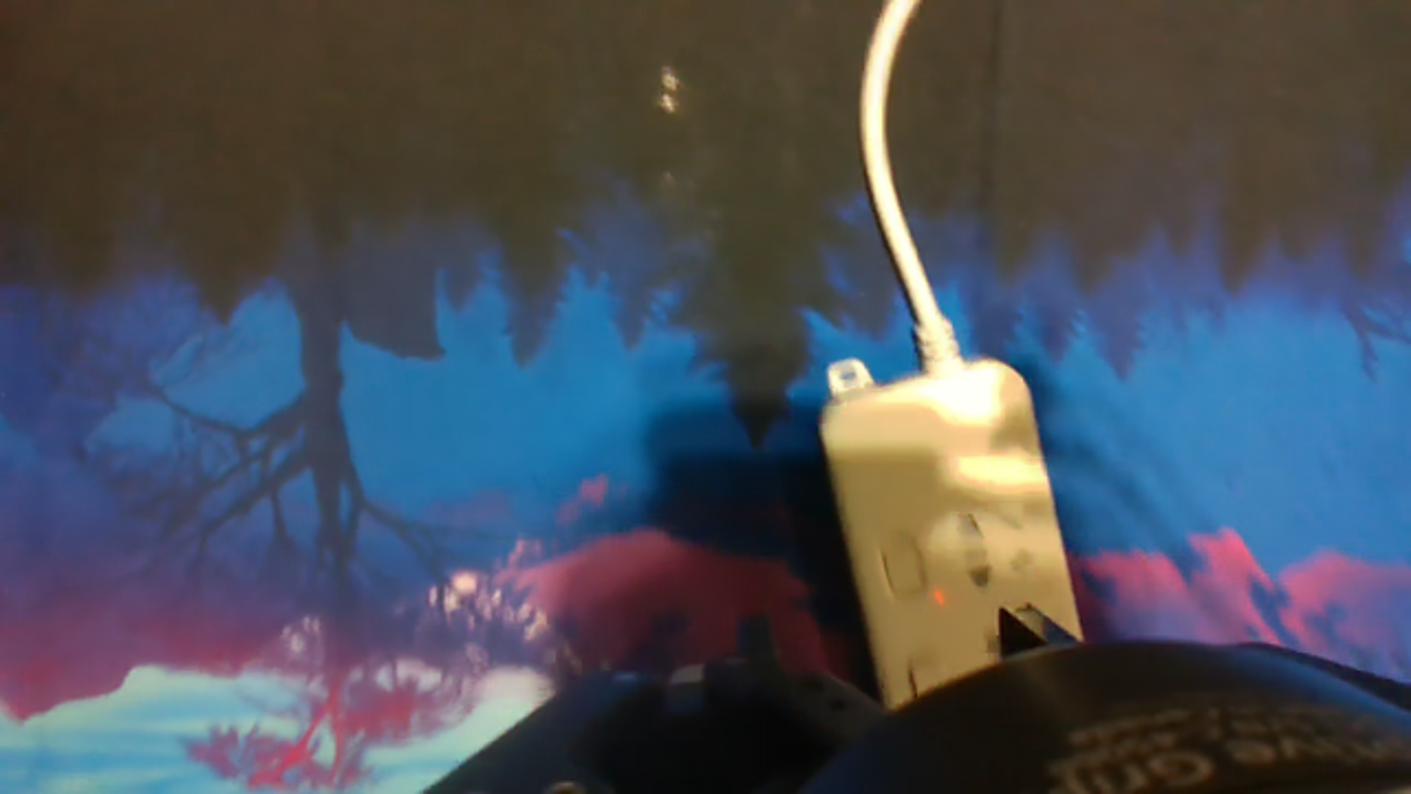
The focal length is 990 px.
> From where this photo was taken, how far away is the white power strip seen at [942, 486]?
The picture puts the white power strip seen at [942, 486] at a depth of 34.2cm.
